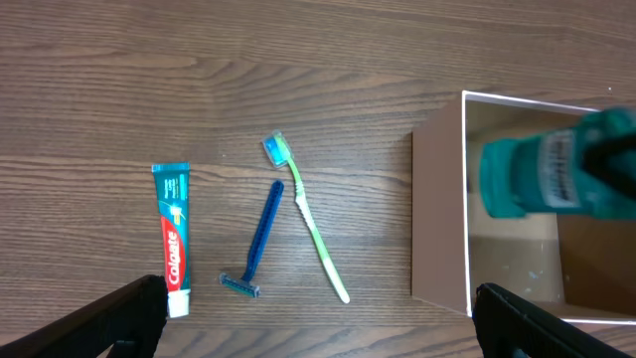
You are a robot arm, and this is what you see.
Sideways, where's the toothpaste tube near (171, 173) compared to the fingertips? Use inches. left 5.8
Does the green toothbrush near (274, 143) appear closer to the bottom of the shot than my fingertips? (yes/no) No
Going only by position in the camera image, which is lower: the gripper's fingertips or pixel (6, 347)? Pixel (6, 347)
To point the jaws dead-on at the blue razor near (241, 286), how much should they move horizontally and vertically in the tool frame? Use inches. left 2.9 / down 6.1
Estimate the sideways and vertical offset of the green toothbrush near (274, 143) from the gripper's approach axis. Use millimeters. left 46 / down 42
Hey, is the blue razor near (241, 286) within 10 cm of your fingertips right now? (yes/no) No
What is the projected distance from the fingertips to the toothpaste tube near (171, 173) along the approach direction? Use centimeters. 21.8
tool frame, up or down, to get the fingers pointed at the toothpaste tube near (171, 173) down
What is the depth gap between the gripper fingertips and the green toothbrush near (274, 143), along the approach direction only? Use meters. 0.248
